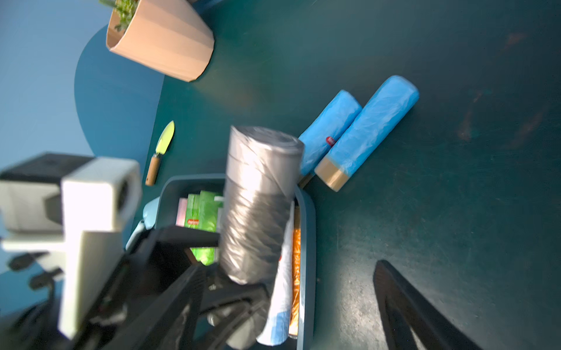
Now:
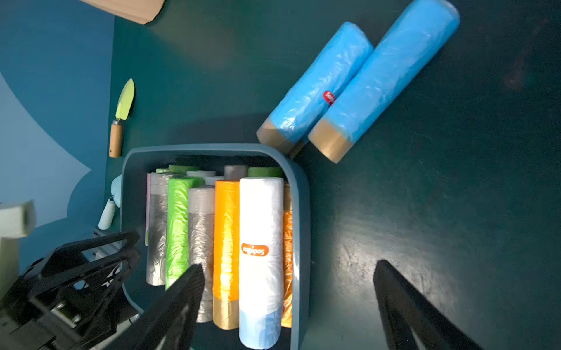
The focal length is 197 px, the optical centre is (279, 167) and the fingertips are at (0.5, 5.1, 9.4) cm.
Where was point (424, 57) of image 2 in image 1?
[397, 116]
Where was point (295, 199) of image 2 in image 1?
[303, 219]
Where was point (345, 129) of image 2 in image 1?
[342, 165]
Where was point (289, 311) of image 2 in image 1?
[295, 319]
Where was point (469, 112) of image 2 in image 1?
[435, 154]
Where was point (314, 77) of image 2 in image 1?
[319, 127]
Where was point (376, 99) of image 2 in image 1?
[364, 143]
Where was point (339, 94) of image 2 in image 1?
[337, 139]
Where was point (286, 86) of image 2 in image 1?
[298, 131]
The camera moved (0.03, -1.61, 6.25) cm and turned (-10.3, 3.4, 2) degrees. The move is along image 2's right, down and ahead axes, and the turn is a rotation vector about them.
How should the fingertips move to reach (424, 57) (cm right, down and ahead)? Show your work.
In image 1: (397, 116)
Lens distortion: small
Corrected for the turn = (397, 116) rotated by (10.3, -3.4, -2) degrees = (386, 74)
Shift in x = 386 - 424 = -38 px
Pixels from centre = 386 - 279 = 107 px
Depth = (focal length · move right - pixels from centre · move ahead) / shift = (197 · 0.03 - 107 · 6.25) / (-38) = (5.91 - 668.75) / (-38) = -662.84 / (-38) = 17.4 cm
Right of the camera ≈ 12.9 cm
Down from the camera ≈ -9.1 cm
From the fingertips = (right, down, depth) - fingertips = (12.9, -9.1, 17.4) - (0.5, 5.1, 9.4) = (12.4, -14.2, 8.0) cm
Would closing now pinch that exact spot? no
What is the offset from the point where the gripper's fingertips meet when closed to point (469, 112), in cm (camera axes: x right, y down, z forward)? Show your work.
In image 1: (435, 154)
Lens distortion: small
Corrected for the turn = (435, 154) rotated by (10.3, -3.4, -2) degrees = (420, 114)
Shift in x = 420 - 469 = -49 px
Pixels from centre = 420 - 279 = 141 px
Depth = (focal length · move right - pixels from centre · move ahead) / shift = (197 · 0.03 - 141 · 6.25) / (-49) = (5.91 - 881.25) / (-49) = -875.34 / (-49) = 17.9 cm
Right of the camera ≈ 17.4 cm
Down from the camera ≈ -4.7 cm
From the fingertips = (right, down, depth) - fingertips = (17.4, -4.7, 17.9) - (0.5, 5.1, 9.4) = (16.9, -9.8, 8.5) cm
Would closing now pinch that exact spot? no
